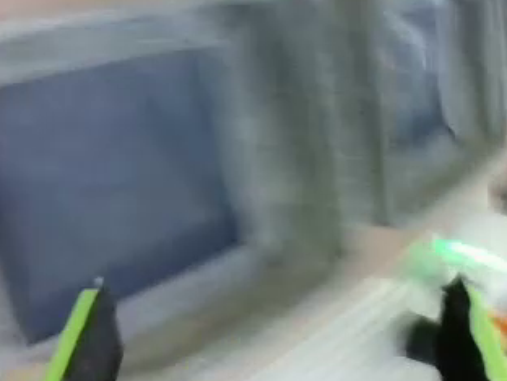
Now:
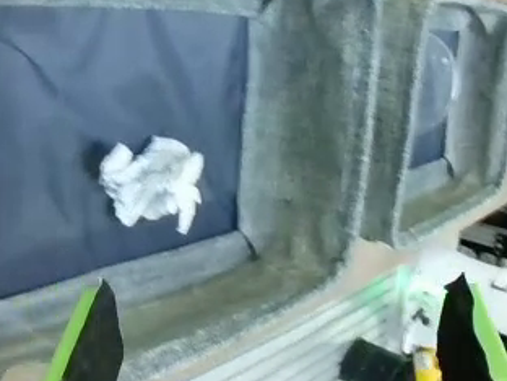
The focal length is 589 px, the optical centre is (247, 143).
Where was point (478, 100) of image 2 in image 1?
[469, 65]
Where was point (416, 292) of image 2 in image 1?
[457, 257]
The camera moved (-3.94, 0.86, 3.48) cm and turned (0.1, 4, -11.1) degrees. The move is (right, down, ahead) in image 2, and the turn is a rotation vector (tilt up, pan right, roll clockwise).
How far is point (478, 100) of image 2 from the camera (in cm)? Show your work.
Same point in image 1: (469, 65)
Lens distortion: too large to triangulate
Estimated depth ≈ 67.5 cm
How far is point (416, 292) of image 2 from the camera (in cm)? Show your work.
Same point in image 1: (457, 257)
Lens distortion: too large to triangulate
Estimated depth ≈ 100.4 cm
